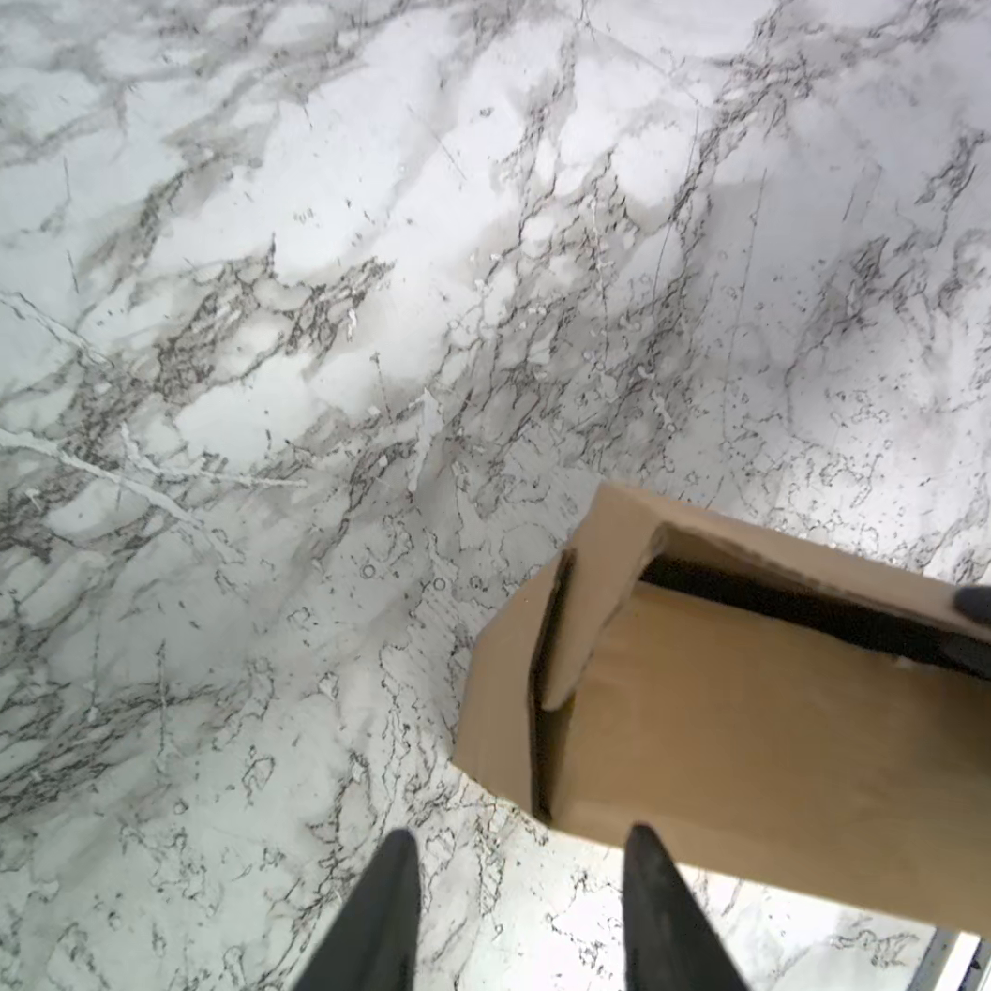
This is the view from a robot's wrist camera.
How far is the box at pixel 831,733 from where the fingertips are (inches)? 2.9 inches away.
